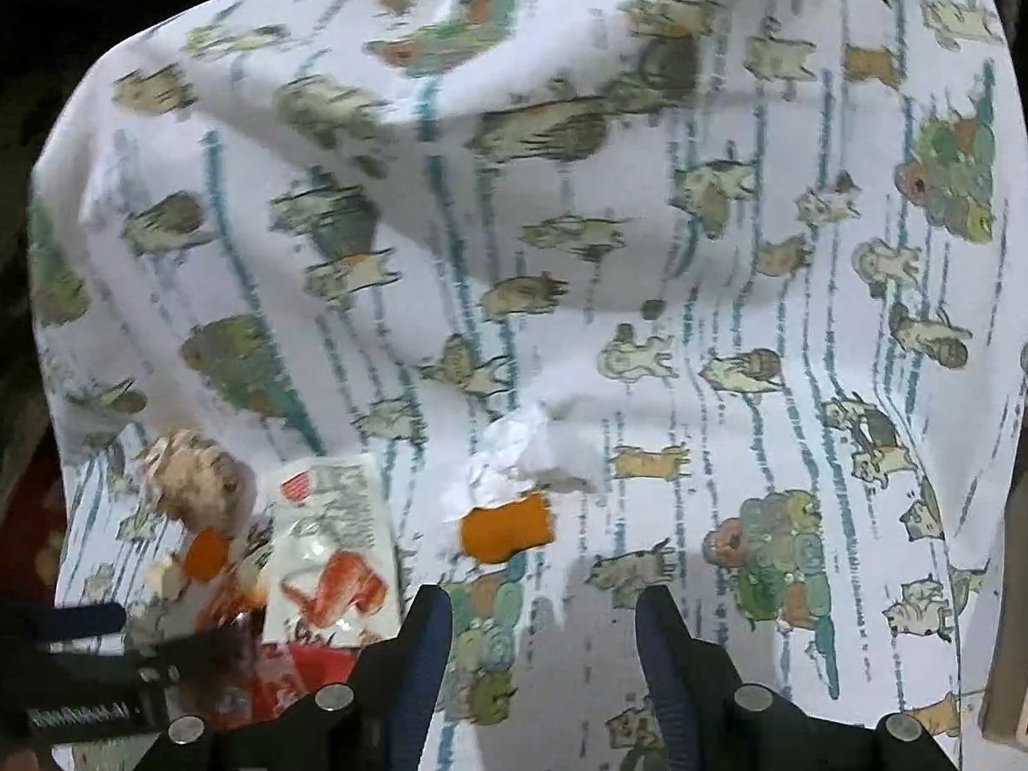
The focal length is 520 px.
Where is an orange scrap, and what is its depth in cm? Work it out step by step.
Location: (491, 533)
Edges: (461, 543), (550, 518)
Size in pixels = √((550 − 461)² + (543 − 518)²) = 92 px
Physical size ≈ 4.4 cm
Distance = focal length × physical size ÷ size in pixels = 520 × 4.4 ÷ 92 = 24.9 cm
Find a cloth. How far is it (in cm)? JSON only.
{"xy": [683, 174], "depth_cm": 19.0}
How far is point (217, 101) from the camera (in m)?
0.130
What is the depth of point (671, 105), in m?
0.163
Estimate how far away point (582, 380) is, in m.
0.274
